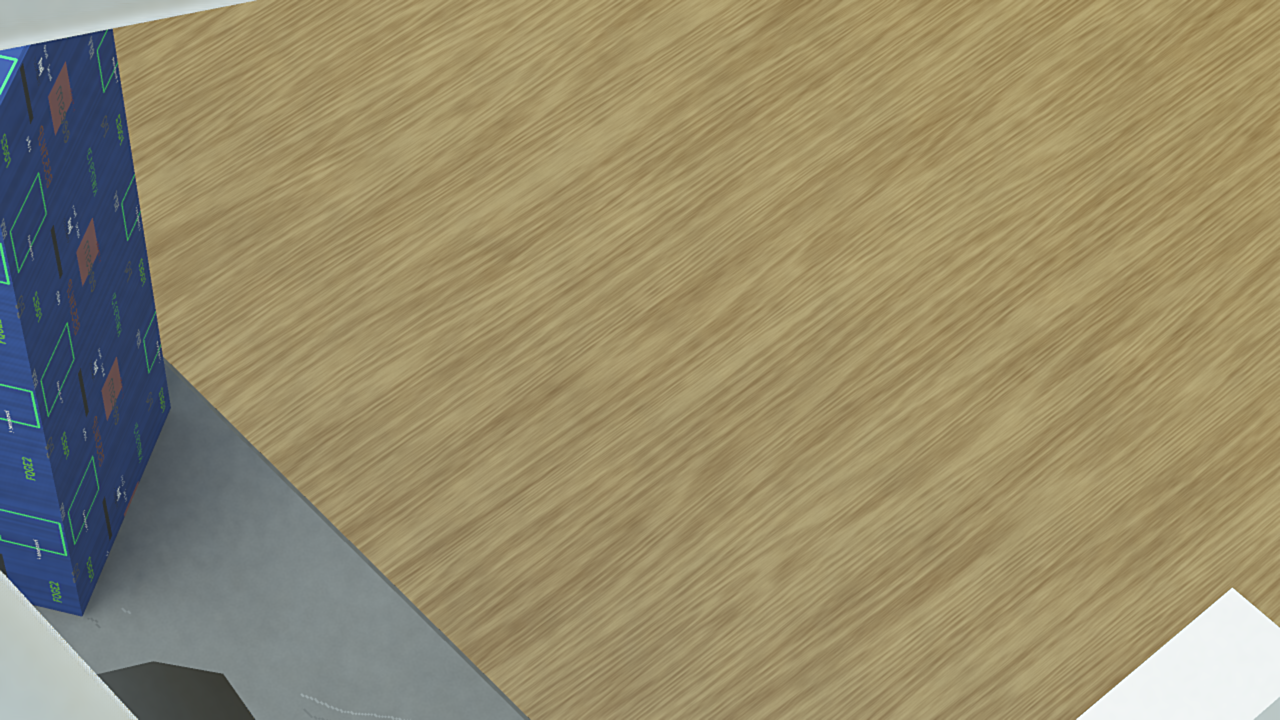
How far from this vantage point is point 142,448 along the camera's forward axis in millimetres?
882

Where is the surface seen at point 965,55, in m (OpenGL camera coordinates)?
(0.219, 0.205, -2.185)

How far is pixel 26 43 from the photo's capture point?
371 millimetres

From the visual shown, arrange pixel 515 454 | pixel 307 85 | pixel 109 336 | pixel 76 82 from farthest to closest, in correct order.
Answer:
pixel 307 85 → pixel 515 454 → pixel 109 336 → pixel 76 82

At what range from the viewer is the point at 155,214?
208.5 cm

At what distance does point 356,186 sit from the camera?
210.4cm

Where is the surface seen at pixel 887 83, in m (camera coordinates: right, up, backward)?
(0.165, 0.185, -2.168)

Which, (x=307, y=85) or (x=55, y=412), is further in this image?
(x=307, y=85)

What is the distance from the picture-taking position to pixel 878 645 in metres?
1.907

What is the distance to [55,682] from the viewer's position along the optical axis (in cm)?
48.4

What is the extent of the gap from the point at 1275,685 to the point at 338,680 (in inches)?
13.79

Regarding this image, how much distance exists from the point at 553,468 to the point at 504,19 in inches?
14.54

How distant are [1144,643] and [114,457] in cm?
115.1

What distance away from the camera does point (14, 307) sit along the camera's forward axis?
0.752 metres

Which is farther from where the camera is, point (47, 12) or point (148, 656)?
point (148, 656)

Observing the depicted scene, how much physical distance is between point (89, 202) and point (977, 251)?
1.344m

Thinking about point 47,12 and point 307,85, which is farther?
point 307,85

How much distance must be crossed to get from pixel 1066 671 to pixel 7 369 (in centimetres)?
120.9

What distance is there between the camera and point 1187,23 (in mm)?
2208

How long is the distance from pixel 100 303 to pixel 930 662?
1.145 m

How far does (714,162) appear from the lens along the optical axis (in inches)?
83.61

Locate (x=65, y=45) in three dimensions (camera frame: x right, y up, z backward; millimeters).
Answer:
(-132, 72, -745)

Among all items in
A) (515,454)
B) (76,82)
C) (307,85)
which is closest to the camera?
(76,82)
